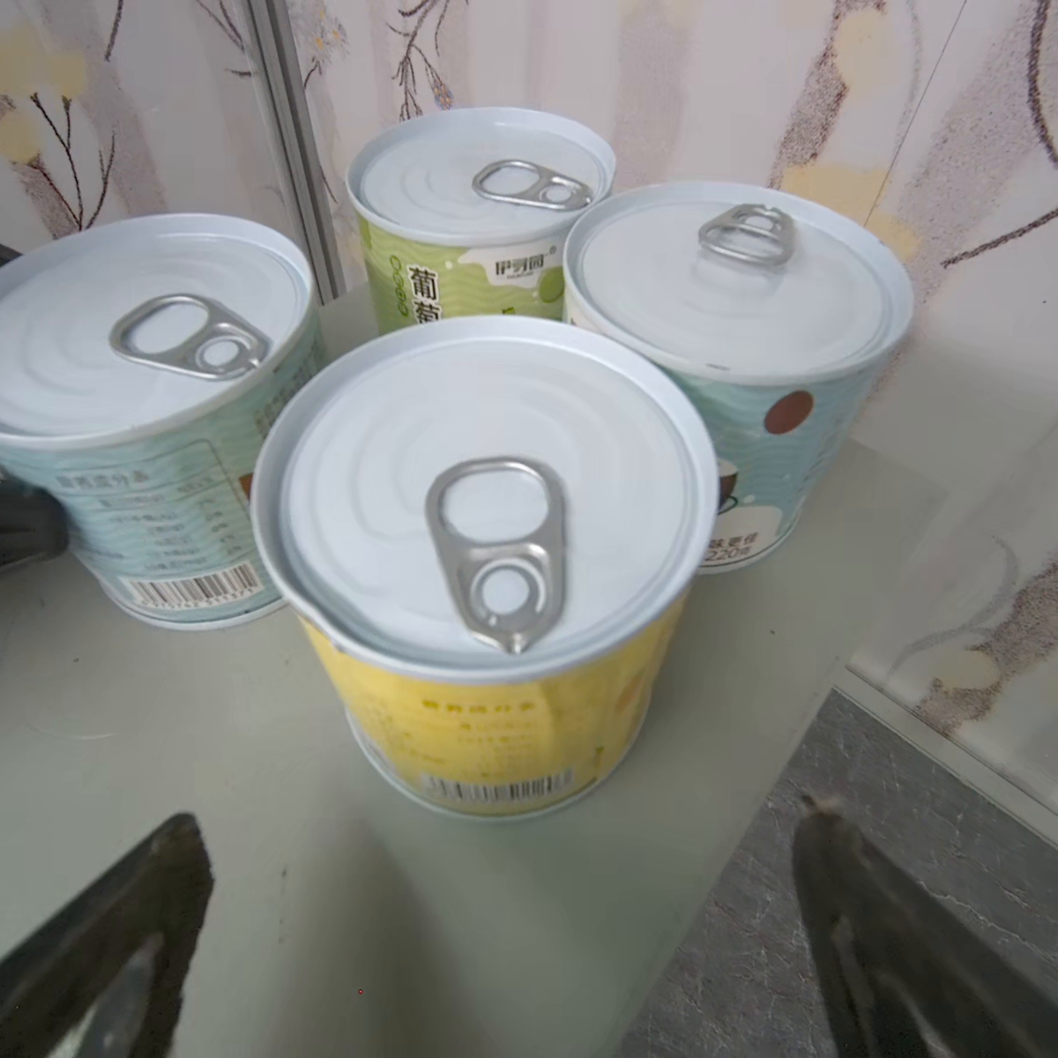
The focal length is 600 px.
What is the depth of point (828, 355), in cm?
11.8
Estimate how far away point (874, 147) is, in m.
0.345
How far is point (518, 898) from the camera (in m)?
0.116
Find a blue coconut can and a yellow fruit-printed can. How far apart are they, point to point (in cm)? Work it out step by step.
Blue coconut can: pixel (726, 277), depth ≈ 13.6 cm
Yellow fruit-printed can: pixel (486, 479), depth ≈ 10.1 cm
Offset in the image plane ≈ 7.0 cm
Depth offset = 13.6 − 10.1 = 3.5 cm
Straight-line distance = √(offset in the image plane² + depth offset²) = √(7.0² + 3.5²) = 7.8 cm
